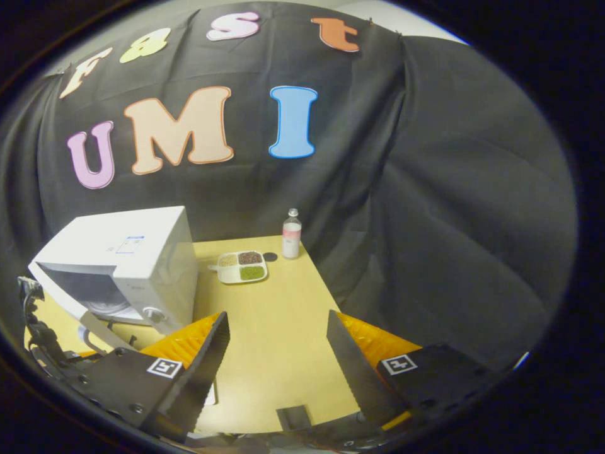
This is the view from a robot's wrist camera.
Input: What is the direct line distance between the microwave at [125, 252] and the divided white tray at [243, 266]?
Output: They're about 387 millimeters apart.
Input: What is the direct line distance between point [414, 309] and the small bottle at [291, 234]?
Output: They're about 587 millimeters apart.
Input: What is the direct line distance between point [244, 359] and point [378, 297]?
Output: They're about 725 millimeters apart.
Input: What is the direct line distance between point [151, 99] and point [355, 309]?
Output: They're about 1413 millimeters apart.
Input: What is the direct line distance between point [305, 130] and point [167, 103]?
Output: They're about 470 millimeters apart.
